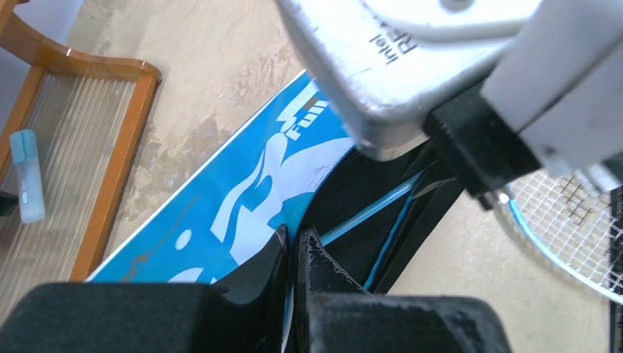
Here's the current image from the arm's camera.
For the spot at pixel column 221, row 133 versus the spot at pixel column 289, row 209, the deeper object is the spot at pixel column 221, row 133.
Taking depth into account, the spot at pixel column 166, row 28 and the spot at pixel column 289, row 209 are 412 mm apart.
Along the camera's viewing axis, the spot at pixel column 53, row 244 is 372 mm out.
